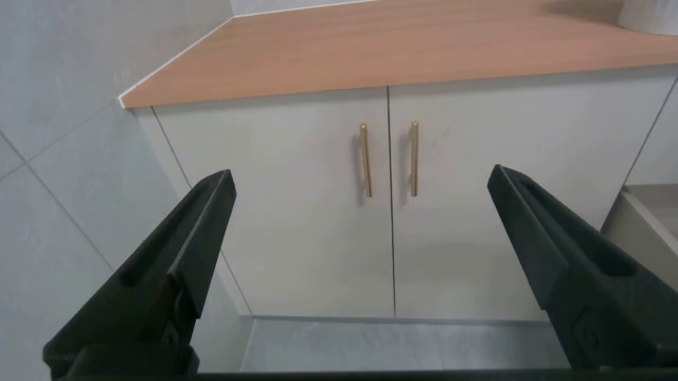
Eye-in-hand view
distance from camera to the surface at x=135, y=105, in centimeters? Approx. 57.5 cm.
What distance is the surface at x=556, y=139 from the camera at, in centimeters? Approx. 56.5 cm.
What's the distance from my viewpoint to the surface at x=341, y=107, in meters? Approx. 0.558 m.
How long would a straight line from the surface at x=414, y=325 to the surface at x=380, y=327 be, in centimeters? Approx. 10.2 cm.
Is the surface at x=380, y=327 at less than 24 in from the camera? Nope.
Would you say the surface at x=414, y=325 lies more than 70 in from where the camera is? Nope.
